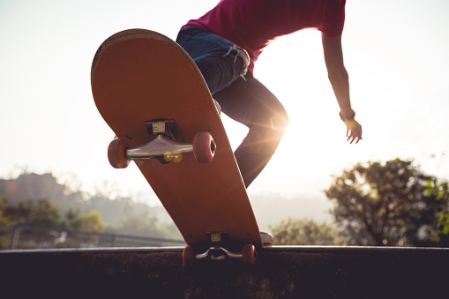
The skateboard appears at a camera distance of 63 centimeters.
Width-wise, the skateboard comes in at 24 centimeters.
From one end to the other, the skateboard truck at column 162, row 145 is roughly 20 centimeters.
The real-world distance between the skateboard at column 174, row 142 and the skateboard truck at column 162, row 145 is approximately 2 centimeters.
